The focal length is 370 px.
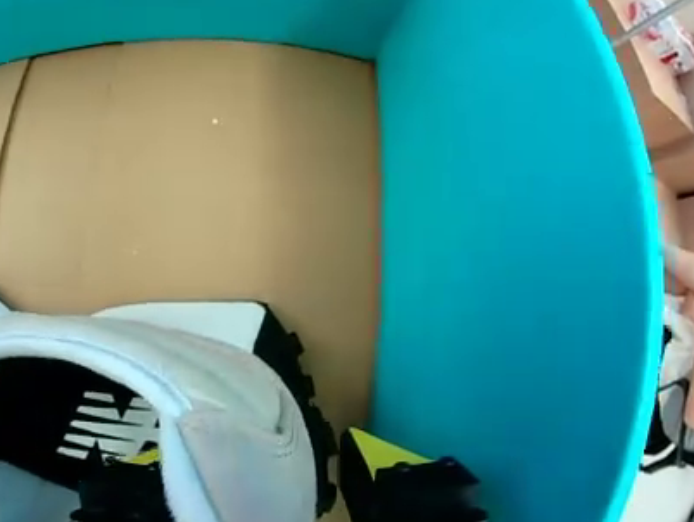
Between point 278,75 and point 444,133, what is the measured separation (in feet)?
0.330

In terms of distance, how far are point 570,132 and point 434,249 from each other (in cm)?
7.1

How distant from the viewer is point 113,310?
134 mm

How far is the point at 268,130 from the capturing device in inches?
6.71

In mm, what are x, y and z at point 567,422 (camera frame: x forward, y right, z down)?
(64, 50, 33)

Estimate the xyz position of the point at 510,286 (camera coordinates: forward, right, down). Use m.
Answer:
(0.091, 0.044, 0.006)

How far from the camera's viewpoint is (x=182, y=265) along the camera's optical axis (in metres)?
0.152

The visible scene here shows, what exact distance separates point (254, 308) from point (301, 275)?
0.029m

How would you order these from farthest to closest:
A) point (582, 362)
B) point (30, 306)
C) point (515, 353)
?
point (30, 306) → point (515, 353) → point (582, 362)

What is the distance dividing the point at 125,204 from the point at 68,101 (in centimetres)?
7.7

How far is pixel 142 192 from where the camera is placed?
0.493ft

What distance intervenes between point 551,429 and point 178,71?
213 mm

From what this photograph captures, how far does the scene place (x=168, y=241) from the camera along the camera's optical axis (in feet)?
0.496

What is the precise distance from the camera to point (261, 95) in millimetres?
171

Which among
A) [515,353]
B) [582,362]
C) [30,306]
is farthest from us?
[30,306]

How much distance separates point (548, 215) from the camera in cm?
7.8

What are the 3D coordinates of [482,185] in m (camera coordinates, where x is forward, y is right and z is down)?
(0.104, 0.041, -0.023)

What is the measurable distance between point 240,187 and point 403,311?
0.092 meters

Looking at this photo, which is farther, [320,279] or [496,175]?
[320,279]

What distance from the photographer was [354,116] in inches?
7.27

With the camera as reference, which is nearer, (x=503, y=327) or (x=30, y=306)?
(x=503, y=327)

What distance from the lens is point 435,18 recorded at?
12.2 cm

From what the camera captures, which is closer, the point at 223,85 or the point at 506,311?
the point at 506,311
